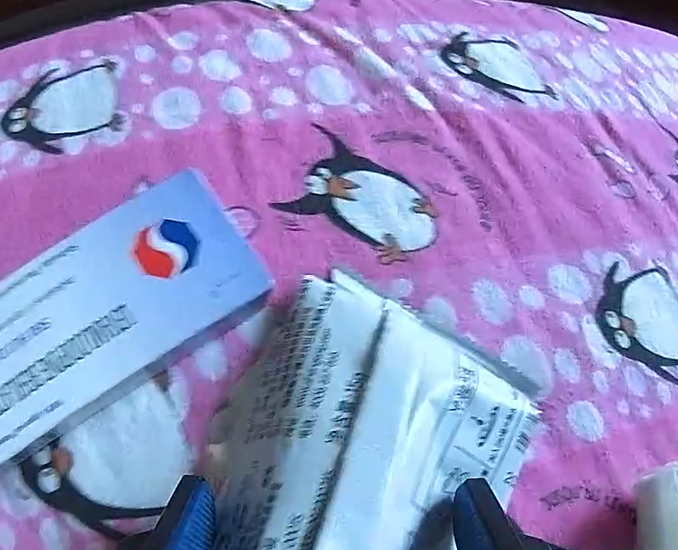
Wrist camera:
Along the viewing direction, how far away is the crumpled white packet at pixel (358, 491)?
Looks like 96 millimeters.
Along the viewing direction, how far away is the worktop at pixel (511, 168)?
Looks like 197 millimeters.
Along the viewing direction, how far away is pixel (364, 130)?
Looks like 194 millimeters.
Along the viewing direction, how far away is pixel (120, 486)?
Looks like 122 millimeters.
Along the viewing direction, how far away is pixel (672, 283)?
Looks like 187 millimeters.
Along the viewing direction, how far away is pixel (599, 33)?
Looks like 273 millimeters.
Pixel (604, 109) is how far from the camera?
Somewhere near 232 millimeters.
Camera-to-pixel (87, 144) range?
173 millimeters from the camera.
